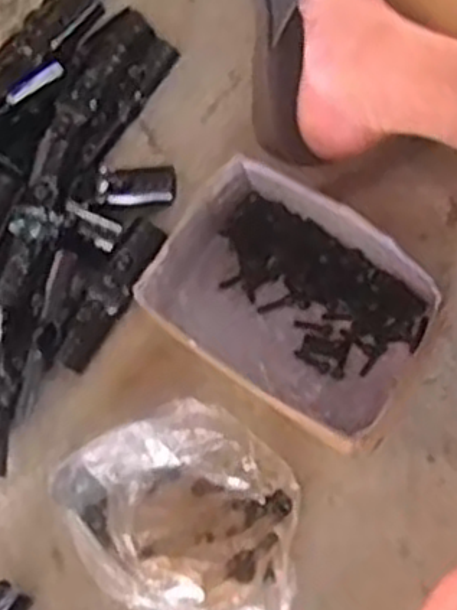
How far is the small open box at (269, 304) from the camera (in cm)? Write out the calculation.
Edges: (179, 220), (403, 377)
Real size ~ 20.4 cm
Apparent size = sqrt((403 - 179)**2 + (377 - 220)**2) = 274 px
Focal length ~ 960 px
Depth = focal length * real size / apparent size = 960 * 20.4 / 274 = 71.5 cm
